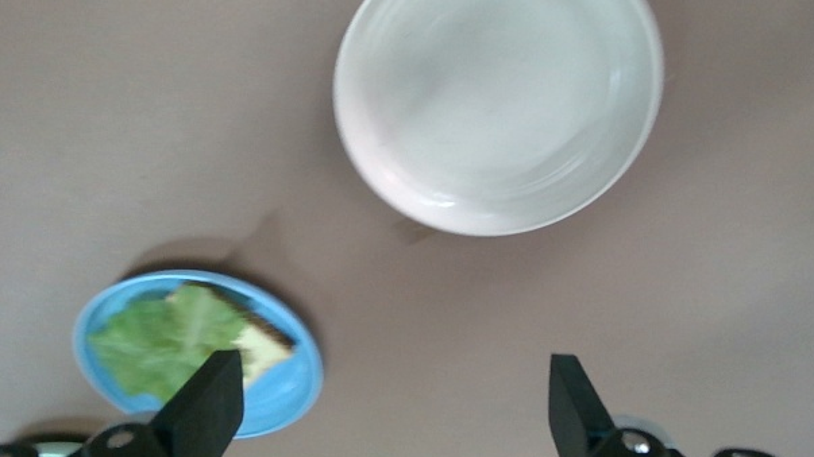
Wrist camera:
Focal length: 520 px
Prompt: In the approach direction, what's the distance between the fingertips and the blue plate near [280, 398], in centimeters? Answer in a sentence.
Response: Only counting the approach direction, the blue plate near [280, 398] is forward of the fingertip plane by 29.6 cm.

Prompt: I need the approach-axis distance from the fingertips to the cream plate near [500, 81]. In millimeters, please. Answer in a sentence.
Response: Counting only the direction the gripper points, the cream plate near [500, 81] is ahead of the jaw tips by 186 mm.

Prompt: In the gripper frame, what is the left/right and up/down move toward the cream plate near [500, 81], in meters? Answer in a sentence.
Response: The in-plane displacement from the gripper axis to the cream plate near [500, 81] amounts to 0.054 m right and 0.099 m up.

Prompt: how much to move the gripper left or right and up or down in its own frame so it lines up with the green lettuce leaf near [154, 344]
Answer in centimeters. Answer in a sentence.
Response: The alignment correction needed for the green lettuce leaf near [154, 344] in the end effector's frame is 21.2 cm left and 10.5 cm down.

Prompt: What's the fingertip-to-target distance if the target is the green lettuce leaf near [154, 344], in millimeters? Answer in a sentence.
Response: Measured at the fingertips, my distance to the green lettuce leaf near [154, 344] is 339 mm.

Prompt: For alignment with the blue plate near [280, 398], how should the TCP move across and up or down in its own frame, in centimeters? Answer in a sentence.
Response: Aligning the claw with the blue plate near [280, 398] in the gripper's frame takes 12.9 cm left and 18.2 cm down.

